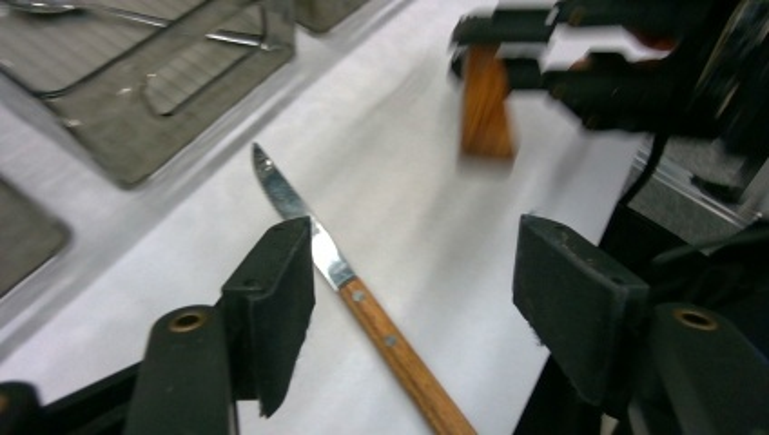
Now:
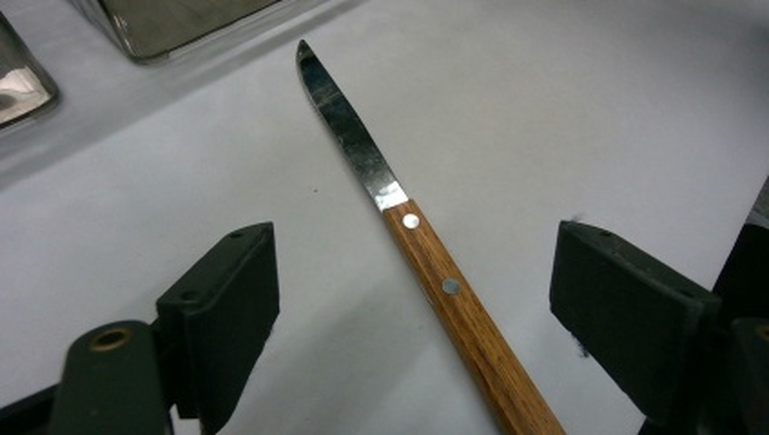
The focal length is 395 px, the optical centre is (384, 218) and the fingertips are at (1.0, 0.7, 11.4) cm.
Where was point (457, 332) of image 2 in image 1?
[398, 372]
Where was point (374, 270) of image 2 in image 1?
[337, 334]
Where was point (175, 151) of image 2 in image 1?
[173, 263]
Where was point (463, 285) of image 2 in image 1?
[399, 338]
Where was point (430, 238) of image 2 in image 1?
[373, 306]
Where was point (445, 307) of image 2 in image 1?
[388, 356]
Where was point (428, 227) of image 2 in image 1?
[371, 298]
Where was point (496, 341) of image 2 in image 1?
[424, 374]
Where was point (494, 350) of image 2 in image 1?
[423, 380]
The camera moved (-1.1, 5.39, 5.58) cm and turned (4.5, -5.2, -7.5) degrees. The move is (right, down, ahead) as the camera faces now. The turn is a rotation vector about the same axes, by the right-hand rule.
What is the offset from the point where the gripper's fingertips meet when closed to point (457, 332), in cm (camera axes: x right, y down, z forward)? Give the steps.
In image 1: (398, 372)
Lens distortion: small
Corrected for the turn = (398, 372) rotated by (-4.5, 5.2, 7.5) degrees = (412, 413)
Parallax in y = 413 - 332 = 81 px
Pixels from centre = 413 - 218 = 195 px
Depth = (focal length * move down - pixels from centre * move ahead) / parallax = (395 * 5.39 - 195 * 5.58) / 81 = (2129.05 - 1088.1) / 81 = 1040.95 / 81 = 12.9 cm
Right of the camera = (x - centre x) * depth / focal length = (457 - 384) * 12.9 / 395 = 2.4 cm
Down from the camera = (y - centre y) * depth / focal length = (332 - 218) * 12.9 / 395 = 3.7 cm
Offset = (right, down, depth) - fingertips = (2.4, 3.7, 12.9) - (1.0, 0.7, 11.4) = (1.4, 3.0, 1.5) cm
Between the fingers? no
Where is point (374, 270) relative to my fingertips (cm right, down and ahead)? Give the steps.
In image 1: (337, 334)
Lens distortion: small
Corrected for the turn = (337, 334) rotated by (-4.5, 5.2, 7.5) degrees = (355, 362)
Parallax in y = 362 - 270 = 92 px
Pixels from centre = 362 - 218 = 144 px
Depth = (focal length * move down - pixels from centre * move ahead) / parallax = (395 * 5.39 - 144 * 5.58) / 92 = (2129.05 - 803.52) / 92 = 1325.53 / 92 = 14.4 cm
Right of the camera = (x - centre x) * depth / focal length = (374 - 384) * 14.4 / 395 = -0.4 cm
Down from the camera = (y - centre y) * depth / focal length = (270 - 218) * 14.4 / 395 = 1.9 cm
Offset = (right, down, depth) - fingertips = (-0.4, 1.9, 14.4) - (1.0, 0.7, 11.4) = (-1.4, 1.2, 3.0) cm
Between the fingers? no
